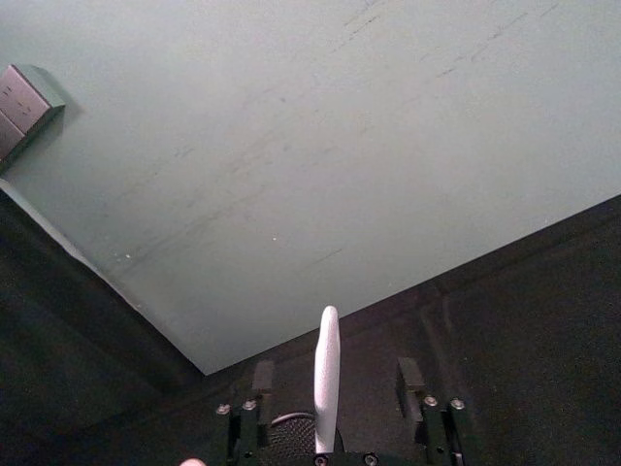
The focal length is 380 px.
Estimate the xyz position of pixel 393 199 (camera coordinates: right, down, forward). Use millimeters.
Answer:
(158, -64, 722)

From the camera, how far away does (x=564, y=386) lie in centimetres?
25.8

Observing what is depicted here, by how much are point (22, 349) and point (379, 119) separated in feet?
2.792

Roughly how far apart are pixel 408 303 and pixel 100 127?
663 millimetres

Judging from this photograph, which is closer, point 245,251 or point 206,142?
point 206,142

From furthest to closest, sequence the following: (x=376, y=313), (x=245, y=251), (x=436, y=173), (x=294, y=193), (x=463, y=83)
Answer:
(x=245, y=251) → (x=294, y=193) → (x=436, y=173) → (x=463, y=83) → (x=376, y=313)

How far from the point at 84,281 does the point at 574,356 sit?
0.914m

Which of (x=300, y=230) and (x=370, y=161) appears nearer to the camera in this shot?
(x=370, y=161)

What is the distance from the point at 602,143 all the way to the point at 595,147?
0.011m

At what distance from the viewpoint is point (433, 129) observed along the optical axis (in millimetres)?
655

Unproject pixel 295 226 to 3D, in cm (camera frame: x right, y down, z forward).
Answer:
(-2.9, -1.4, 77.5)

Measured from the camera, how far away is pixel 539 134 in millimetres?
637

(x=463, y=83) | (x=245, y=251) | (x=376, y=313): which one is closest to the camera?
(x=376, y=313)

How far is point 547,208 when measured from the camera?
0.695 metres

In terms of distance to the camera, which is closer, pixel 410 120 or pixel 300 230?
pixel 410 120

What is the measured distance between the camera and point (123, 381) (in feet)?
2.966

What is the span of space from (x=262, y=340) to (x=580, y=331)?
0.751m

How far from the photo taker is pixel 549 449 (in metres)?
0.235

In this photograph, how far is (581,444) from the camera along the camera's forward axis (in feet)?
0.749

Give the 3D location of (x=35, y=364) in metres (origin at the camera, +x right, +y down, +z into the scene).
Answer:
(-0.578, 0.276, 0.797)

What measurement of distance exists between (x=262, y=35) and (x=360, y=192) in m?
0.318

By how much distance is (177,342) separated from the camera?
38.47 inches

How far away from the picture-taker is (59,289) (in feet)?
2.751
